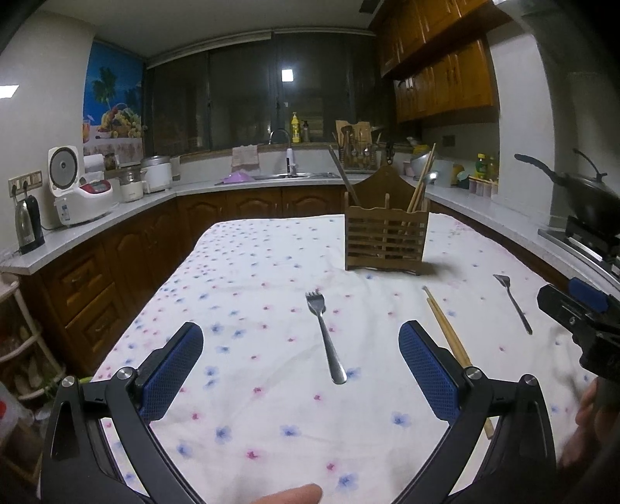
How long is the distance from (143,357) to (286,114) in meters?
2.071

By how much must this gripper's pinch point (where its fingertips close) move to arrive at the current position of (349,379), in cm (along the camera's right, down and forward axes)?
(5.1, 8.7, 7.8)

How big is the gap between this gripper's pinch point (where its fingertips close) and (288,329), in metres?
0.163

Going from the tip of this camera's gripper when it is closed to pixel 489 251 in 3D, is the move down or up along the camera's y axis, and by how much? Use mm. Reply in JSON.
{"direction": "up", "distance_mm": 43}

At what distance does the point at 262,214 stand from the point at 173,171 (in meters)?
1.072

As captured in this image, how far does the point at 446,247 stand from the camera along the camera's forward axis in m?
0.492

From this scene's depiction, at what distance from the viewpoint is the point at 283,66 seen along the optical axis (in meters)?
1.643

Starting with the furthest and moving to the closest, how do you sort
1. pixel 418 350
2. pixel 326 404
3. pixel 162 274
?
1. pixel 162 274
2. pixel 326 404
3. pixel 418 350

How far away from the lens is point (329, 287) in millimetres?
371

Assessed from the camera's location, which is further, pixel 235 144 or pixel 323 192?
pixel 235 144

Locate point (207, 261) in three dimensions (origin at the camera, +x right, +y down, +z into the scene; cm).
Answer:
(-18.6, 1.4, 47.0)

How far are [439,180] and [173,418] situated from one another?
148.7cm

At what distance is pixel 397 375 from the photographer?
204mm

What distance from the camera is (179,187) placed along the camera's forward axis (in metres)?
1.646

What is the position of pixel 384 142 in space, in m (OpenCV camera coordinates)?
(0.648, -0.847, 1.575)

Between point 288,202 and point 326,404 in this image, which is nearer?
point 326,404

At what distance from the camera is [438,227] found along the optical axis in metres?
0.615

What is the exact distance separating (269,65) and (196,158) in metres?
1.078

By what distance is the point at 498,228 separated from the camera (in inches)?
20.02

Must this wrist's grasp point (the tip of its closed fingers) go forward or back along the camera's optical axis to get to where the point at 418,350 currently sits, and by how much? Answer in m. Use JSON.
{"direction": "back", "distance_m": 0.044}

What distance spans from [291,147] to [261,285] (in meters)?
1.548

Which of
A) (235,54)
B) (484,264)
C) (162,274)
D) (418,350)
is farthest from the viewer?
(235,54)

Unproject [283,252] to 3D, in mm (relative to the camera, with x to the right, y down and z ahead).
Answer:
(-32, -5, 503)

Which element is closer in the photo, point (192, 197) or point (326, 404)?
point (326, 404)

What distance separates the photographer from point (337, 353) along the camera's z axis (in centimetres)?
24.1

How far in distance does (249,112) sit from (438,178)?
1.610 m

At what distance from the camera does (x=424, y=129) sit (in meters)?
1.725
